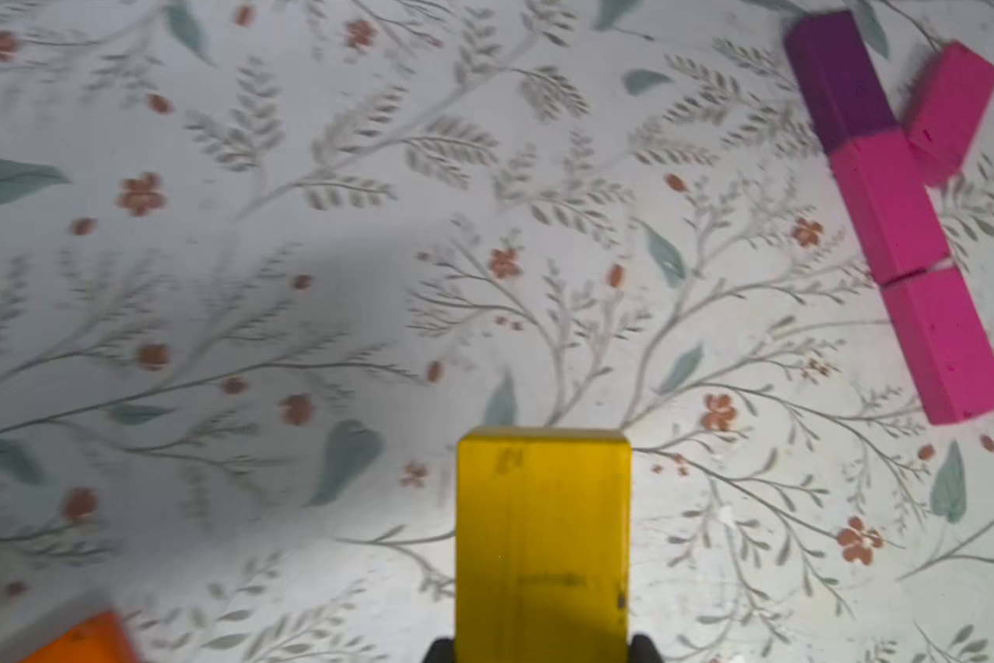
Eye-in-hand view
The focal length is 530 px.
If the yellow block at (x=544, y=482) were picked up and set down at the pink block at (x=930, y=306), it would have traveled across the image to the right.
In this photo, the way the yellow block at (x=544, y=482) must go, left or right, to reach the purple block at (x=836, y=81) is right.
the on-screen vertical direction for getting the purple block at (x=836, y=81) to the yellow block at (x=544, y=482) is down
